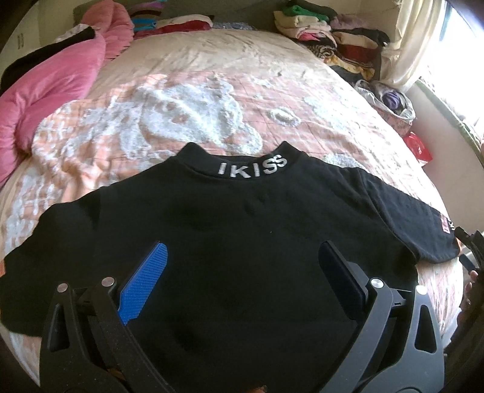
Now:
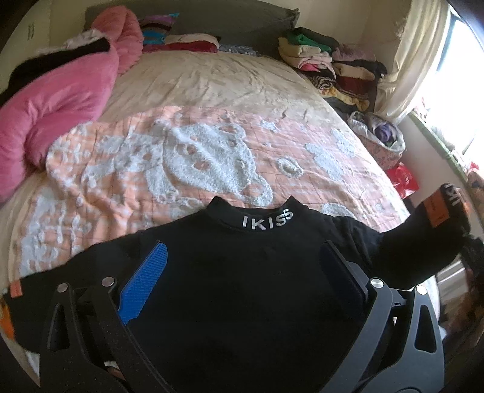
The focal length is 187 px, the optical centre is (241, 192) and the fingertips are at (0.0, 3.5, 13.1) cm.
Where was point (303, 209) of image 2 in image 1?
[300, 156]
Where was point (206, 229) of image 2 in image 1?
[173, 179]
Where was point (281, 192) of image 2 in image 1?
[273, 140]
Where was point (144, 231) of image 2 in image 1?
[107, 187]
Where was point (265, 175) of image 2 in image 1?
[254, 124]
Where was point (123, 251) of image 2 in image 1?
[81, 210]
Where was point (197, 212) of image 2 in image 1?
[165, 160]
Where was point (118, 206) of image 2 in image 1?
[86, 168]
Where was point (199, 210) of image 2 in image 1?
[168, 159]
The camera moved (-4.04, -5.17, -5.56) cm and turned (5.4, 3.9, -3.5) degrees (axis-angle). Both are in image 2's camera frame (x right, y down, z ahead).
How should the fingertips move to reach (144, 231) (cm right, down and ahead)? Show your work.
Same point in image 1: (107, 187)
Lens distortion: too large to triangulate
Depth ≈ 22.2 cm
Right of the camera ≈ -13.0 cm
Down from the camera ≈ 5.1 cm
Offset = (right, down, depth) - fingertips = (-13.0, 5.1, 22.2) - (0.0, 3.5, 13.1) = (-13.0, 1.6, 9.1) cm
Between the fingers? no
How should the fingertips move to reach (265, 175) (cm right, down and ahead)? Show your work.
Same point in image 1: (254, 124)
Lens distortion: too large to triangulate
Depth ≈ 36.5 cm
Right of the camera = (x - centre x) × depth / focal length = (265 - 241) × 36.5 / 187 = 4.7 cm
Down from the camera = (y - centre y) × depth / focal length = (175 - 192) × 36.5 / 187 = -3.3 cm
Offset = (right, down, depth) - fingertips = (4.7, -3.3, 36.5) - (0.0, 3.5, 13.1) = (4.7, -6.8, 23.4) cm
Between the fingers? no
